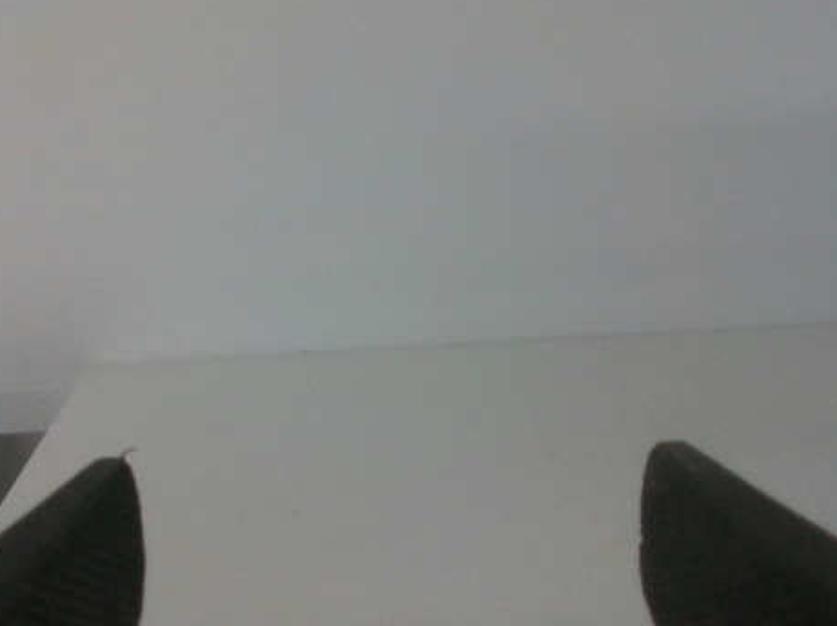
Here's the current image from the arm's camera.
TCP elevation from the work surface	210 millimetres.
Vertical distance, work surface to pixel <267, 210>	121 millimetres.
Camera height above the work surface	281 millimetres.
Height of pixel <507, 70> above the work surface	212 millimetres.
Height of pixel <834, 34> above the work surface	222 millimetres.
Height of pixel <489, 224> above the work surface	98 millimetres.
